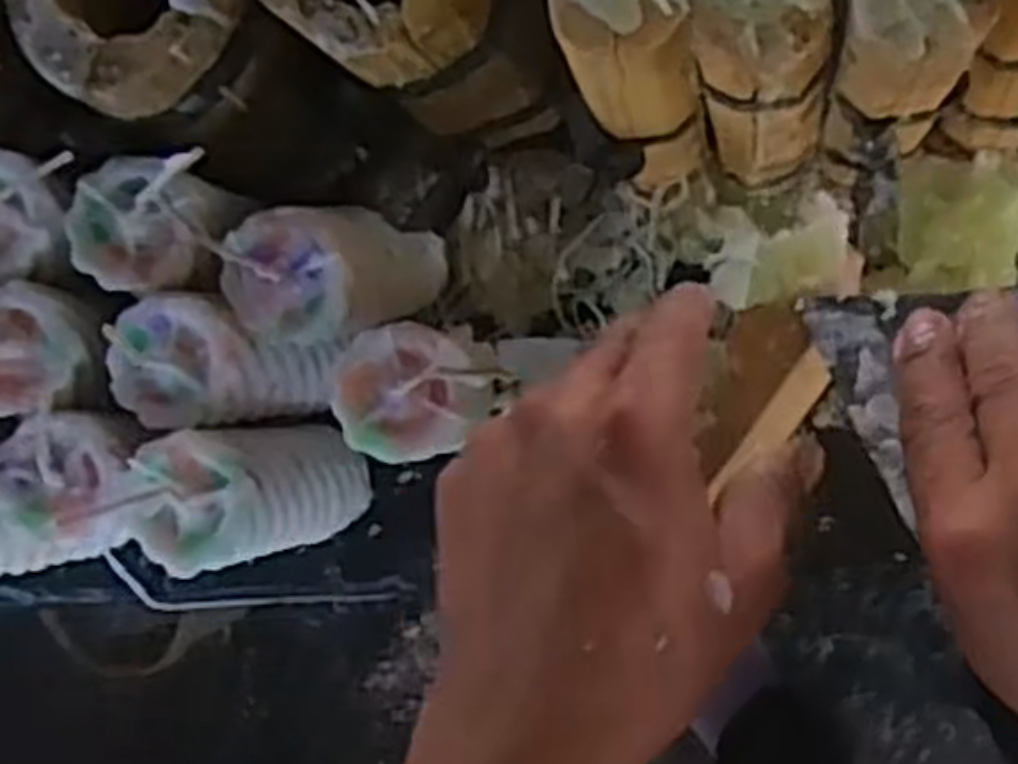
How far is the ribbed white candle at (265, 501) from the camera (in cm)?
53.3
